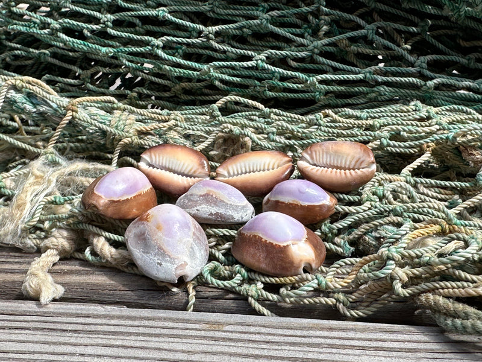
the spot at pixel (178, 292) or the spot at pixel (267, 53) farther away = spot at pixel (267, 53)
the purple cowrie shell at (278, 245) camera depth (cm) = 56
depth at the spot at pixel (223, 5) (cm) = 72
